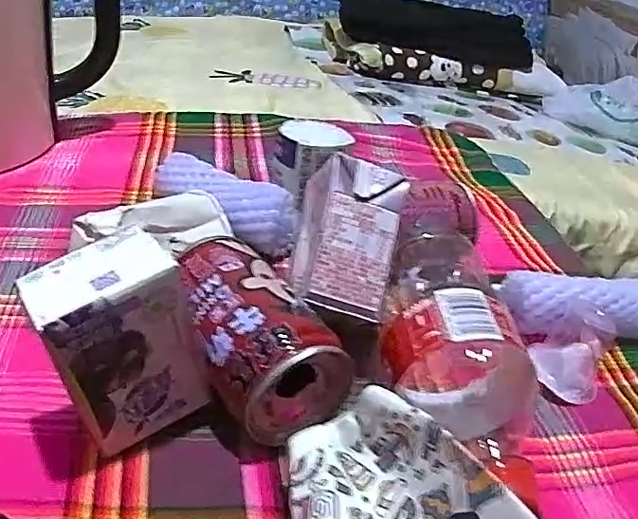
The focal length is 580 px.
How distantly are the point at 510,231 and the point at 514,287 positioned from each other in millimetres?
137

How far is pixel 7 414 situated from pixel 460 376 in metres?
0.181

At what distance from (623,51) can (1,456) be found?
1477 mm

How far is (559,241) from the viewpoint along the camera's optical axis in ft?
1.415

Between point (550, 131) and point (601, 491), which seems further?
point (550, 131)

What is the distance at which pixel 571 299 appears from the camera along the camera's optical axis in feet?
0.986

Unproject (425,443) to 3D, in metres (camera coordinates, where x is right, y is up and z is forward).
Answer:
(0.035, -0.057, 0.176)

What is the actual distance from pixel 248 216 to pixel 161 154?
0.550ft

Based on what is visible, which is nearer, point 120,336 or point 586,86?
point 120,336

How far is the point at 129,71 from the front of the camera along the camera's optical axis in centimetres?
97.5

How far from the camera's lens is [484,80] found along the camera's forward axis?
46.87 inches

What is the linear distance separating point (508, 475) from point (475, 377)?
41mm

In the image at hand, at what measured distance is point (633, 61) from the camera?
1.198 meters

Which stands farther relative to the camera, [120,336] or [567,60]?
[567,60]

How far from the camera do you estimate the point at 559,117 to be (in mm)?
1136

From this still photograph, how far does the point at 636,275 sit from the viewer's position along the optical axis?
0.737m

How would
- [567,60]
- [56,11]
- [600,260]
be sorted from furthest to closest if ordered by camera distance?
[567,60], [56,11], [600,260]

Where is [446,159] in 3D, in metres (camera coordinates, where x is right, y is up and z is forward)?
(0.119, 0.094, 0.533)

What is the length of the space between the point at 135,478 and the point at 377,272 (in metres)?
0.132

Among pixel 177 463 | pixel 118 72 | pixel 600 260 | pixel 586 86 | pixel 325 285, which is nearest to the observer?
pixel 177 463

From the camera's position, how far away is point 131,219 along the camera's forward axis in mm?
289

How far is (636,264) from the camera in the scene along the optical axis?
2.402 ft

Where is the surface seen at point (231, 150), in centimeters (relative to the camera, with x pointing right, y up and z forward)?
(-7.1, 9.2, 48.0)
